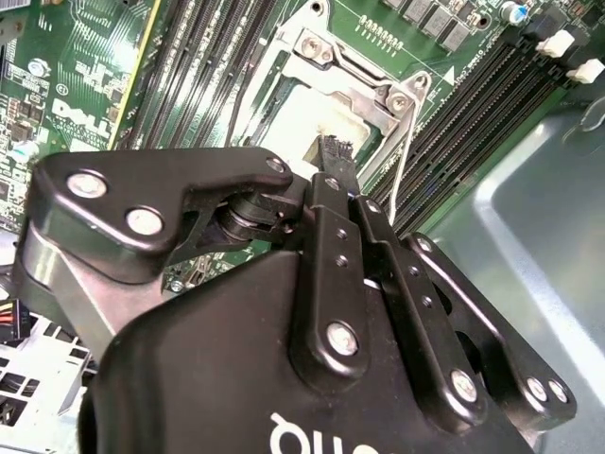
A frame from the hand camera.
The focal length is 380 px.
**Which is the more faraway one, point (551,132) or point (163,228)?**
Point (551,132)

